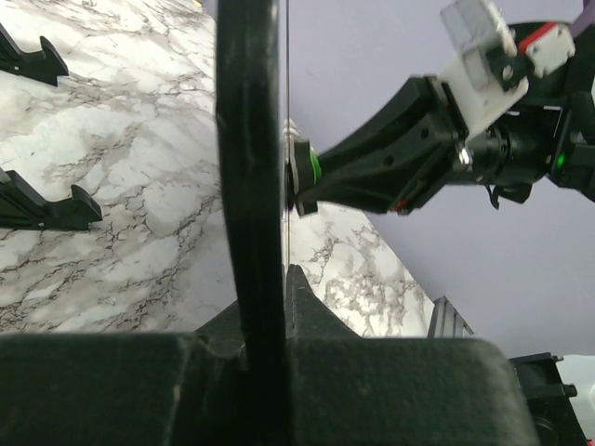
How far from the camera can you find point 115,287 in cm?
25.0

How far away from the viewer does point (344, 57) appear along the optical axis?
64.1 centimetres

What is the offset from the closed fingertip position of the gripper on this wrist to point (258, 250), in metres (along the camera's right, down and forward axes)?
(0.000, -0.015, -0.096)

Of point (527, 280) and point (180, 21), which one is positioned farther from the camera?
point (527, 280)

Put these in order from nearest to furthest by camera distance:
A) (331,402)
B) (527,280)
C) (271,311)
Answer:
(331,402), (271,311), (527,280)

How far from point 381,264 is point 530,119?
33.5 cm

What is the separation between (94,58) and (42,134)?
142mm

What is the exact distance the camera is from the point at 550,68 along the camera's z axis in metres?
0.198

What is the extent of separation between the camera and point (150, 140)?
1.184 ft

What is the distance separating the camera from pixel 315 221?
0.515m

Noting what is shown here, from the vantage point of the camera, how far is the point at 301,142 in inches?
10.95

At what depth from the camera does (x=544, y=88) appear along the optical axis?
0.903 feet

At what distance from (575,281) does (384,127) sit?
531 mm

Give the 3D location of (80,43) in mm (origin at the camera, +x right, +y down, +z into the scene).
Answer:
(-226, -190, 370)

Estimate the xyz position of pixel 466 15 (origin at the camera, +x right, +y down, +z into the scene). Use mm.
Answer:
(96, -122, 207)

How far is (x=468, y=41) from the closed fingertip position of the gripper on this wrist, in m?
0.168

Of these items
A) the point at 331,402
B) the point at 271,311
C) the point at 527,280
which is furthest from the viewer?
the point at 527,280

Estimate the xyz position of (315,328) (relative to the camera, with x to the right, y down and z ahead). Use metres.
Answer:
(0.004, 0.023, 0.082)

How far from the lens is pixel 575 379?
1.130 feet

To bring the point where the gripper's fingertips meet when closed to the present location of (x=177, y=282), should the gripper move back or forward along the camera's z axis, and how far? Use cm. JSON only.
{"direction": "forward", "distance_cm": 13.9}

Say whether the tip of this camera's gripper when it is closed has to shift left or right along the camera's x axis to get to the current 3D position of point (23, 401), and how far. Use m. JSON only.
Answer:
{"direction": "left", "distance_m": 0.017}

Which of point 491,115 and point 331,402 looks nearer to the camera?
point 331,402

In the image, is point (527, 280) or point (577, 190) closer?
point (577, 190)

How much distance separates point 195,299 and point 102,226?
0.293 feet

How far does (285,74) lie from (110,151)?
1.503 ft

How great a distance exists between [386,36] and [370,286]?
0.416 metres

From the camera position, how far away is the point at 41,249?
229 mm
